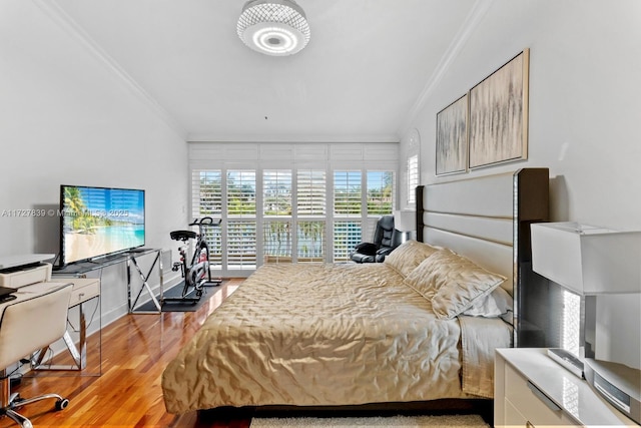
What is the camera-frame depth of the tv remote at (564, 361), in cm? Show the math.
Opposite edges: (547, 348), (583, 373)
Real span across the line of sight ≈ 18.6 cm
Span in pixels = sqrt((583 - 547)^2 + (373 - 348)^2) = 44 px
Focal length ≈ 310 px
Distance = focal length * real span / span in pixels = 310 * 18.6 / 44 = 131.0 cm
